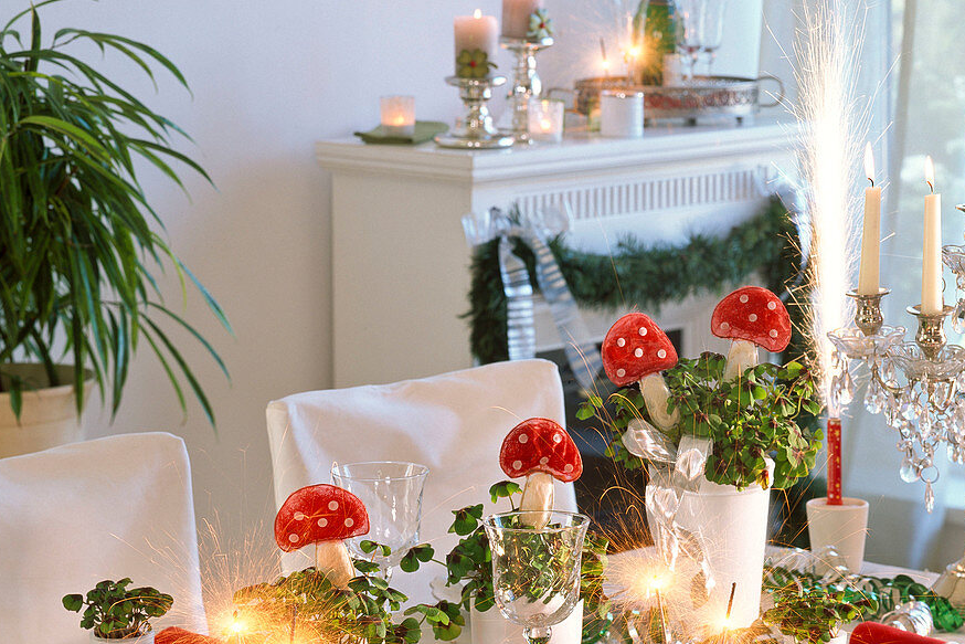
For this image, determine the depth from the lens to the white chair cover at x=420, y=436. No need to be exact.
About 8 ft.

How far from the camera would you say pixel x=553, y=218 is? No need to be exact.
About 12 ft.

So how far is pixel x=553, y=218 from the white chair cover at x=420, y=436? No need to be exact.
About 3 ft.

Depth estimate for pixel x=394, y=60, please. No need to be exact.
About 12 ft.

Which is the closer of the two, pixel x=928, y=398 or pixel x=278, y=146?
Pixel x=928, y=398.

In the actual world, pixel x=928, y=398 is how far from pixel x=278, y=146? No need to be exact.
About 5 ft.

